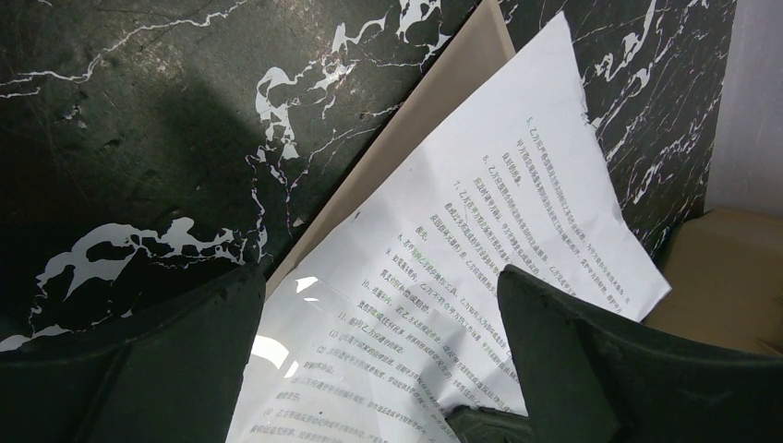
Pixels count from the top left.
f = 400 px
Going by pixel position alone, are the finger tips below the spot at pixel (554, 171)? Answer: yes
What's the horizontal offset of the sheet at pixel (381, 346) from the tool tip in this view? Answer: right by 0.001 m
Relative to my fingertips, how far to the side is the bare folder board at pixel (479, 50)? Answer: right by 0.046 m
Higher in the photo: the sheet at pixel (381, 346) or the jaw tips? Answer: the jaw tips
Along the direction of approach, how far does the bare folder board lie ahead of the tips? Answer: 0.096 m
